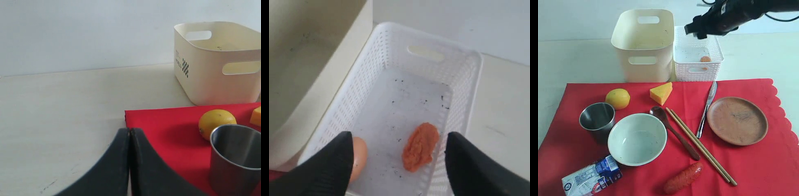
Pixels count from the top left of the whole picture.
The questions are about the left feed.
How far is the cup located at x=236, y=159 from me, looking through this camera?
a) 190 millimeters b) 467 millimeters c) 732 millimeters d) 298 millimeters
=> d) 298 millimeters
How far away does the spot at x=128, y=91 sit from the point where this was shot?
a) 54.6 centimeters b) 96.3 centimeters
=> a) 54.6 centimeters
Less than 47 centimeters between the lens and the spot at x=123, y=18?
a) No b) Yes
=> a) No
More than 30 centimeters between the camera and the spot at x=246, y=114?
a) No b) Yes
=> b) Yes
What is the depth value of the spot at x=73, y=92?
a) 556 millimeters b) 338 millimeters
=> a) 556 millimeters
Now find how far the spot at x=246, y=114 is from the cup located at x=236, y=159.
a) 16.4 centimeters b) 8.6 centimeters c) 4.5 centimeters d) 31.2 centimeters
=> a) 16.4 centimeters
